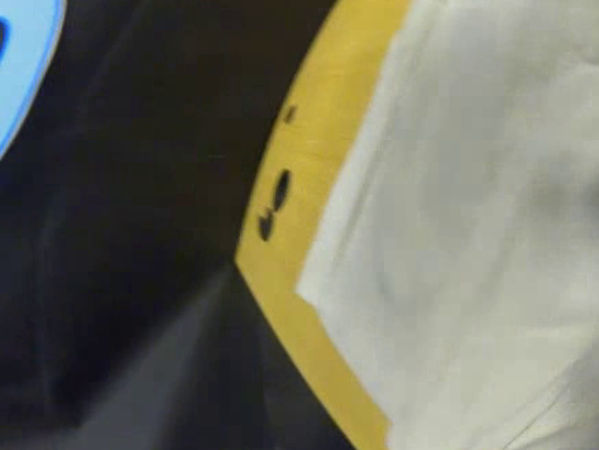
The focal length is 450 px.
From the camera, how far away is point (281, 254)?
0.51 meters

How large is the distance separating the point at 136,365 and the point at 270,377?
8.57 inches

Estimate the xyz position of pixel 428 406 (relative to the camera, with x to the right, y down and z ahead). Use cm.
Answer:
(6.1, 10.8, 20.5)

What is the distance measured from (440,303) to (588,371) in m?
0.10

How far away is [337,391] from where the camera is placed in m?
0.32

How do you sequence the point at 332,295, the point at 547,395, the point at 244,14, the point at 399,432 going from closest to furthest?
the point at 547,395 < the point at 399,432 < the point at 332,295 < the point at 244,14

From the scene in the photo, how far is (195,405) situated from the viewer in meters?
0.60

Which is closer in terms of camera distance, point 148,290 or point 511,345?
point 511,345

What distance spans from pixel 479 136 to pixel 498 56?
5.7cm

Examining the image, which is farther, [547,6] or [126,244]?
[126,244]

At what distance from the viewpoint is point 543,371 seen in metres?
0.14

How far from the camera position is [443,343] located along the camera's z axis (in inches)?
8.14

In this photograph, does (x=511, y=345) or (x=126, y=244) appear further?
(x=126, y=244)

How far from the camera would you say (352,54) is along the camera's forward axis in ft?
1.57

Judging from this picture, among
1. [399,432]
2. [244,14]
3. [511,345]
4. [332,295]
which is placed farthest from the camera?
[244,14]

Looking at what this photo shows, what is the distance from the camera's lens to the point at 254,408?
628mm

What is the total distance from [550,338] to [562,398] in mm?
29

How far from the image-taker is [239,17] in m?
0.55

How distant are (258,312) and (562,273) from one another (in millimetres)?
609

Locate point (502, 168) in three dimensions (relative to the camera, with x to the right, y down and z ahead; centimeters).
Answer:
(9.5, -3.3, 19.2)

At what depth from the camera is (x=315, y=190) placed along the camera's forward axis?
17.84 inches

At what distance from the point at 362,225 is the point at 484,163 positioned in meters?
0.13

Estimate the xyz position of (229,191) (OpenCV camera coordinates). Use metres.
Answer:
(-0.109, -0.057, 0.665)
